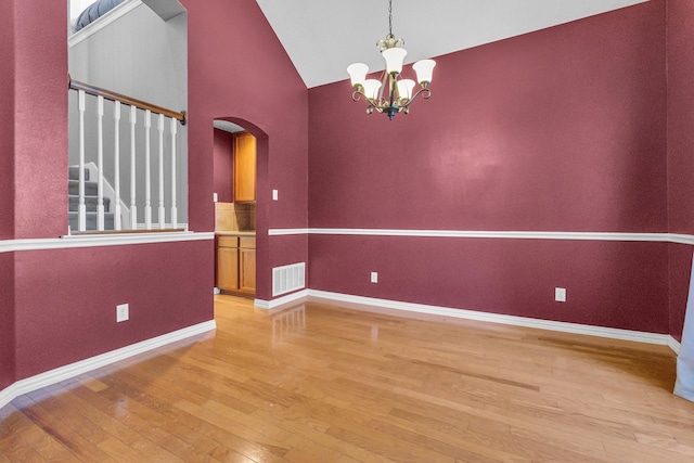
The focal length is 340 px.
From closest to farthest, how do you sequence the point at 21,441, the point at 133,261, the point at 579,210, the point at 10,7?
the point at 21,441
the point at 10,7
the point at 133,261
the point at 579,210

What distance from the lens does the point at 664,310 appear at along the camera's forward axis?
2.71m

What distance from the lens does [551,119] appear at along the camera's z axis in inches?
119

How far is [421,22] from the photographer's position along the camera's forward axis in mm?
3336

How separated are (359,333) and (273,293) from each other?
1.28m

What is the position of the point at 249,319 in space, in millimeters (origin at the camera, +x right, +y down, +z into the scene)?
(-958, 867, 3375)

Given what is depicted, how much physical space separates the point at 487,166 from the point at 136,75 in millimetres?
3796

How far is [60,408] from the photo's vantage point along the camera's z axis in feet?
5.88

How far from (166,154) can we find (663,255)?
424 cm

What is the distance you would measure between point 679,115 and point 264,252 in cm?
375

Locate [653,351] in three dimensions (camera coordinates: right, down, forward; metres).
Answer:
(2.31, 0.91, 2.57)

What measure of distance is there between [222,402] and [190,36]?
2869mm

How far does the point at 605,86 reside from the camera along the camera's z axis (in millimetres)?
2832

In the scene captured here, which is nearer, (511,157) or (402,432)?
(402,432)

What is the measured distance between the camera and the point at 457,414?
5.73ft

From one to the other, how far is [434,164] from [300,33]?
6.85 ft

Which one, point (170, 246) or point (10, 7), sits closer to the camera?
point (10, 7)

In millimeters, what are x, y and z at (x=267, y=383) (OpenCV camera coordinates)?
(-483, 919, 2070)

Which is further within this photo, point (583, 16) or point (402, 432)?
point (583, 16)

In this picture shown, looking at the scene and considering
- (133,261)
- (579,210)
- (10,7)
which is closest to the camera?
(10,7)

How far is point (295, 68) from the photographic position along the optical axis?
4.10 metres

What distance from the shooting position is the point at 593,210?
2893 mm

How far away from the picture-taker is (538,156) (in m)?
3.09
